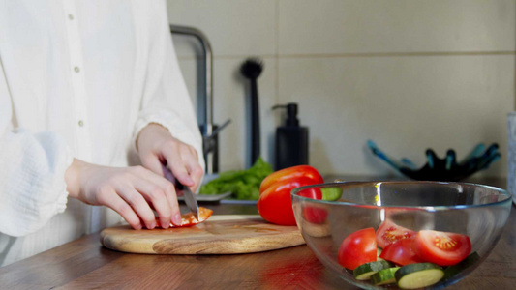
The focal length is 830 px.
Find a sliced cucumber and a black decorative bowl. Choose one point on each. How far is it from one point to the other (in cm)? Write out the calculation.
Sliced cucumber: pixel (370, 269), depth ~ 93.1 cm
Black decorative bowl: pixel (442, 164), depth ~ 191.1 cm
Offset across the image ~ 31.3 cm
Depth offset = 191.1 - 93.1 = 98.0 cm
Straight-line distance = sqrt(offset across the image**2 + depth offset**2) = sqrt(31.3**2 + 98.0**2) = 102.9 cm
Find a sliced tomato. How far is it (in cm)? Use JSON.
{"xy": [441, 246], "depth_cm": 90.9}
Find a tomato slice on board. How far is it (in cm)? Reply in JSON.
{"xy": [191, 218], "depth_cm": 125.1}
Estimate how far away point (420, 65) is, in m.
2.08
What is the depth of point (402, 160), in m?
2.06
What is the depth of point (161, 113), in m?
1.52
